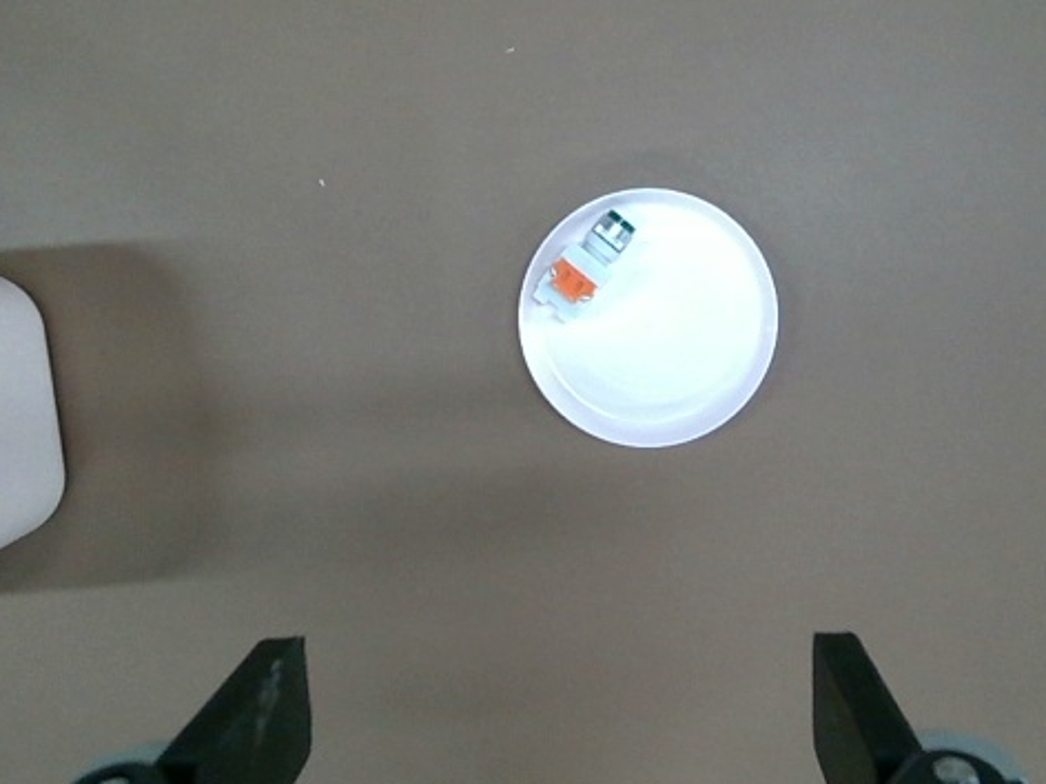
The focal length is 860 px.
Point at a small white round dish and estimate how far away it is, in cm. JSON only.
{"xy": [679, 359], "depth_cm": 62.6}
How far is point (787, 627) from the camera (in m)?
0.643
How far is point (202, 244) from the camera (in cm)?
63.1
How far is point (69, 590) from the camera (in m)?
0.654
